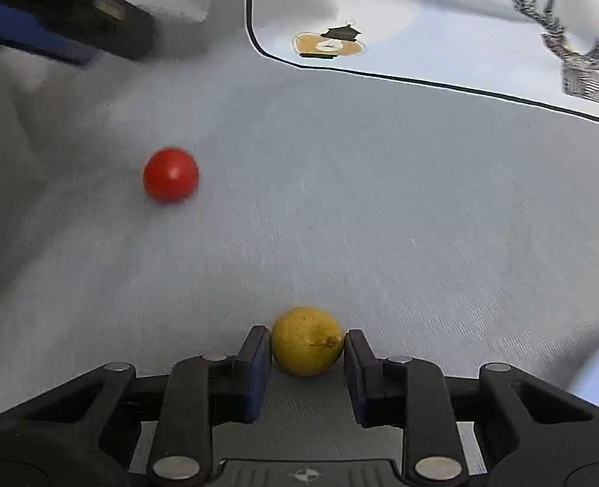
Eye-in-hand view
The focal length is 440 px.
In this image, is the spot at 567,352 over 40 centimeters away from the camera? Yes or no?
no
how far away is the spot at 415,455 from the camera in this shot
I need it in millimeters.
62 millimeters
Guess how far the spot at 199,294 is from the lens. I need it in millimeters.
207 millimeters
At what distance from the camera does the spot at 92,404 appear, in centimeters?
7.3 centimeters
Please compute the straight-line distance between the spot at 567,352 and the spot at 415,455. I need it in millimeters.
153 millimeters
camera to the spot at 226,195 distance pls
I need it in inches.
9.8 inches
